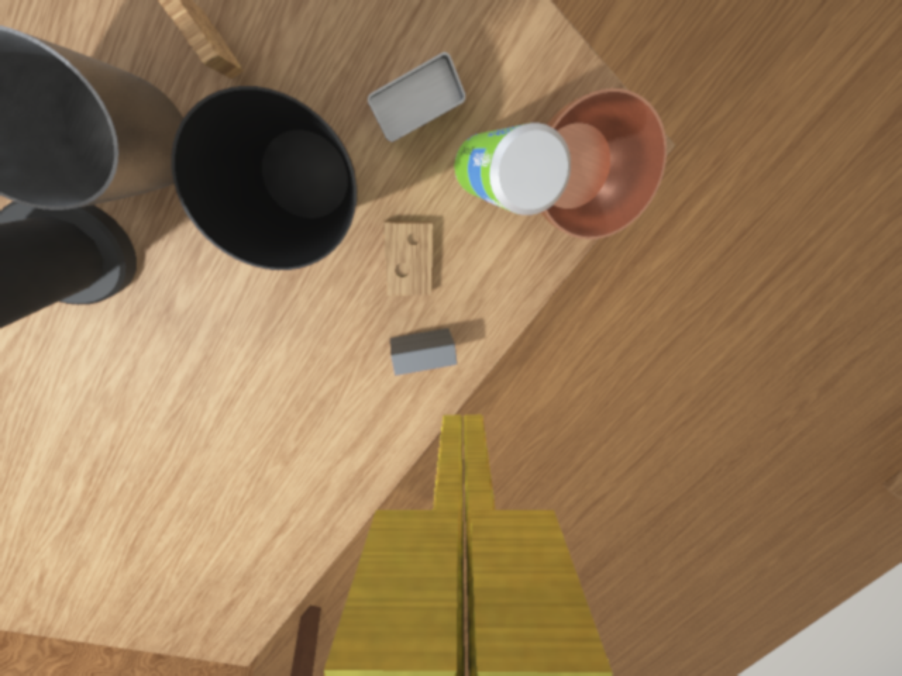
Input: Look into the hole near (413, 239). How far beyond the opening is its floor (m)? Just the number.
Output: 0.006
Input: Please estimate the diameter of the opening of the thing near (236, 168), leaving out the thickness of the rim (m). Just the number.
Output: 0.096
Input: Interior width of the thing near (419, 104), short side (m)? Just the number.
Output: 0.034
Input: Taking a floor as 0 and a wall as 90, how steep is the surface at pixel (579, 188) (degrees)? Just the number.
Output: 0
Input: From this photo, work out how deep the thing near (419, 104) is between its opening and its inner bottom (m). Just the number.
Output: 0.012
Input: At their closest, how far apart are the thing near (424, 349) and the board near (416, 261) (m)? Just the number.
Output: 0.046
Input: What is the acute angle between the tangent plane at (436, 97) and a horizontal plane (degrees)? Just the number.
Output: 0
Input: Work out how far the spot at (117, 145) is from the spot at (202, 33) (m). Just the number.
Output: 0.094
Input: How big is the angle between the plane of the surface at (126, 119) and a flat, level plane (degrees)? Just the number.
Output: 90
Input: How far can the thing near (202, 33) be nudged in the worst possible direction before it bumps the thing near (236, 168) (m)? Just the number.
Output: 0.038
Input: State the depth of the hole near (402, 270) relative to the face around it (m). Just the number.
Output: 0.005
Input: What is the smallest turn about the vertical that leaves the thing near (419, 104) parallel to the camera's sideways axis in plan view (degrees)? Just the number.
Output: 26
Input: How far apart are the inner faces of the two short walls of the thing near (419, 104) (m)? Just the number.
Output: 0.071
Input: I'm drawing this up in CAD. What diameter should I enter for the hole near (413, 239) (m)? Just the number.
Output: 0.012
